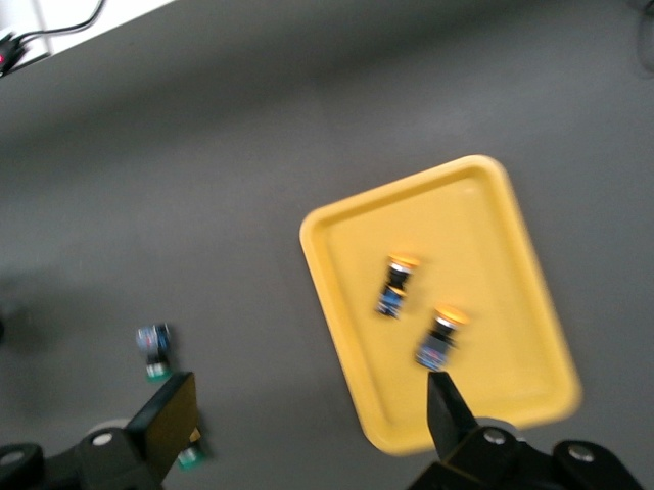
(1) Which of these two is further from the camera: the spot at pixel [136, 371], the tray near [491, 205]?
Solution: The spot at pixel [136, 371]
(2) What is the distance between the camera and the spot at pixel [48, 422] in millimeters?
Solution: Roughly 655 mm
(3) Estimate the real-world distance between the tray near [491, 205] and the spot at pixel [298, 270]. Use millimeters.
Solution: Roughly 266 mm
